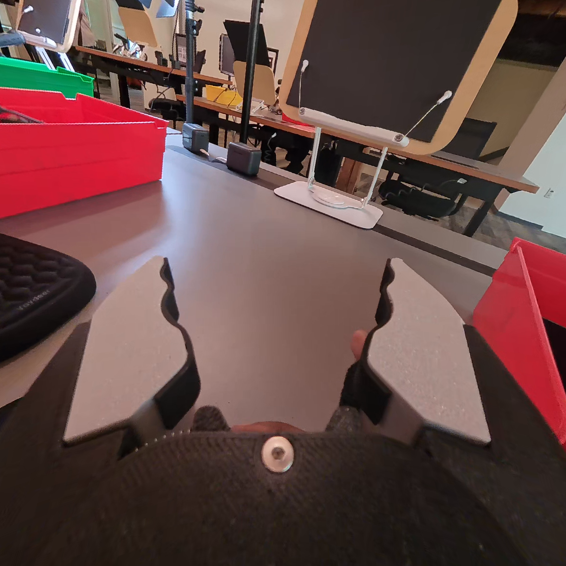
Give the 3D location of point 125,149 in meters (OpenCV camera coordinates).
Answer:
(-0.239, -0.204, 0.391)

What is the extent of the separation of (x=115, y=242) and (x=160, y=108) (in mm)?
3002

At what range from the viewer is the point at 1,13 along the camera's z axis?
10.702 ft

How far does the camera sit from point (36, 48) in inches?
34.14

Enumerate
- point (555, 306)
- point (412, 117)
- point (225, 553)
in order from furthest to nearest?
point (412, 117) → point (555, 306) → point (225, 553)

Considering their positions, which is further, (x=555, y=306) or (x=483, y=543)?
(x=555, y=306)

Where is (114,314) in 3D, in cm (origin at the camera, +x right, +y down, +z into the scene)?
(-5.5, 1.0, 8.6)

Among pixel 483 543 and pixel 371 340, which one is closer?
pixel 483 543

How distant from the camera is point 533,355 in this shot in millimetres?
159

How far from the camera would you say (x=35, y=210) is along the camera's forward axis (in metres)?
0.328

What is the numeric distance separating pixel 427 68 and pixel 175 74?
8.399 feet

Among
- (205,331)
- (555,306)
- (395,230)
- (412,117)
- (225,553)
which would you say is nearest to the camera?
(225,553)

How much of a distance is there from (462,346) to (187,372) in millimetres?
77

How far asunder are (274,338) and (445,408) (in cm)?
19.4

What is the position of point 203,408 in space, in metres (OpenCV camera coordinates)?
(-0.018, 0.028, 0.062)

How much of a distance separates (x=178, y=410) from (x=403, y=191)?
1.813m

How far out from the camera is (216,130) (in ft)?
7.785

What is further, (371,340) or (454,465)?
(371,340)

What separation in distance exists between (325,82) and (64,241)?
49.7 centimetres

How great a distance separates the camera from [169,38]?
4556mm

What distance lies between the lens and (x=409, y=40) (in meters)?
0.417

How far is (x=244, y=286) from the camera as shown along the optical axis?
0.300 metres

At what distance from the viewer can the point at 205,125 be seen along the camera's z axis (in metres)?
3.245
